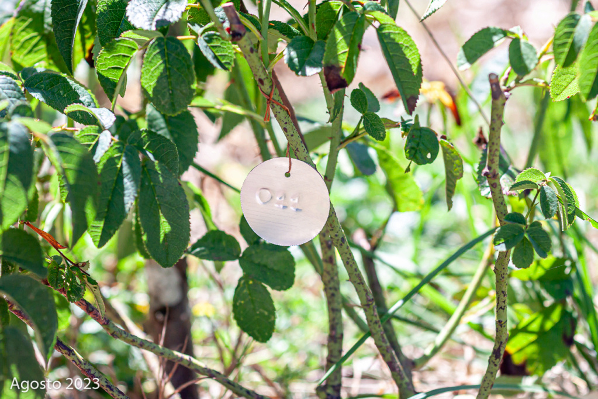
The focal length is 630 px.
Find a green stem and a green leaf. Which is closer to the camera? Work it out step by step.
Green stem: at (333, 218), depth ≈ 30.2 cm
Green leaf: at (76, 179), depth ≈ 23.3 cm
Depths: 23.3 < 30.2
Closer: green leaf
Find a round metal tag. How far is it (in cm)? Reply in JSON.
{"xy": [285, 202], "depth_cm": 30.2}
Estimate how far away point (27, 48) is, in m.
0.374
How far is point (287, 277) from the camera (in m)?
0.354
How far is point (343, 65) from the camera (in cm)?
25.9
